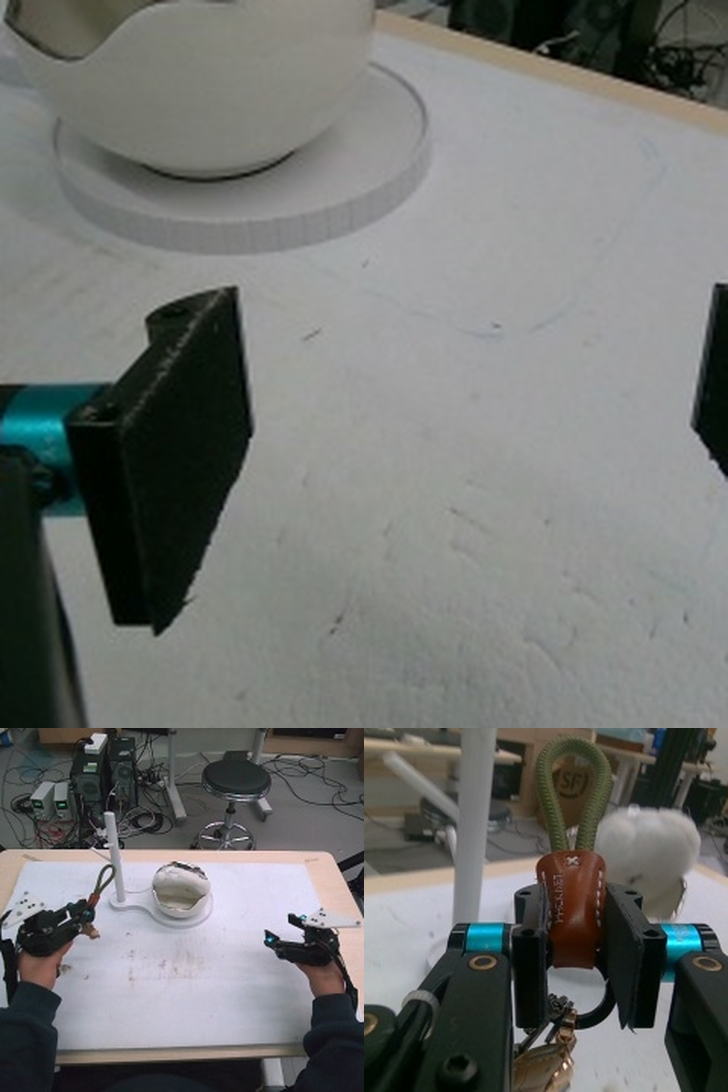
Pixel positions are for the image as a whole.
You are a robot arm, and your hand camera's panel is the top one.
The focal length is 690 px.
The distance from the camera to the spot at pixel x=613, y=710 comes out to 15.2 centimetres.
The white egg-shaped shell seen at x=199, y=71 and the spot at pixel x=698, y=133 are 24.8 centimetres apart.
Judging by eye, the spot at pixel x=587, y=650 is 16.2 centimetres from the camera.
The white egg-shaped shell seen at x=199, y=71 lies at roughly 22.5 centimetres from the camera.
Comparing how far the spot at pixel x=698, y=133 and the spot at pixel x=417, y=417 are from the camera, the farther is the spot at pixel x=698, y=133.
